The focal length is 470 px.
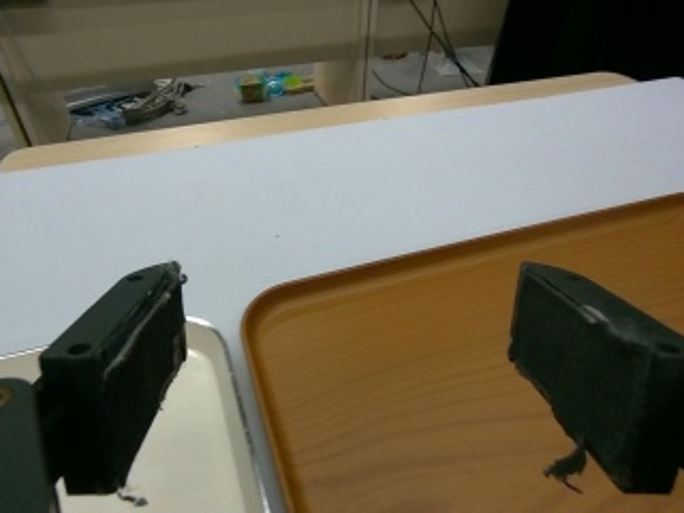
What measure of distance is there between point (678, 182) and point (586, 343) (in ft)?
1.44

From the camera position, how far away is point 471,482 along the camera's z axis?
20.6 cm

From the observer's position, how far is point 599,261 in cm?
32.4

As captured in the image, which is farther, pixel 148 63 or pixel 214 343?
pixel 148 63

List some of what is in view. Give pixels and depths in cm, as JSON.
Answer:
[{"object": "dish", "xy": [199, 449], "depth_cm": 21.3}, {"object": "tray", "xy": [458, 321], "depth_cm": 27.8}]

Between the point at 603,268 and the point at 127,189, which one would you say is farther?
the point at 127,189

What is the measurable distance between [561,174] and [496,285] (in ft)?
0.59

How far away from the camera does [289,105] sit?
87.40 inches

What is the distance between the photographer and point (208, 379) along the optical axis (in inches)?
9.61

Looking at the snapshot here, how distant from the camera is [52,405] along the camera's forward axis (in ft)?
0.20

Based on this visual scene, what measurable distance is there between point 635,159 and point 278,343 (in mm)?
388

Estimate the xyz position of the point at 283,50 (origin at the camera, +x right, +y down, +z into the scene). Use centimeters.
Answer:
(-19.6, -68.5, 152.7)

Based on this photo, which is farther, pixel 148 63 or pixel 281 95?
pixel 281 95

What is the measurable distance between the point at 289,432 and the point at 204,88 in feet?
8.09

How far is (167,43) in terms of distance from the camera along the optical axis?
4.625 ft

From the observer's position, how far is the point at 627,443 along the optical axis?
6.3cm

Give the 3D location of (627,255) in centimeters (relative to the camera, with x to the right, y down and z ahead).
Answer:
(19.6, -0.1, 33.1)

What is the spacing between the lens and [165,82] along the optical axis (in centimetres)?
232.0
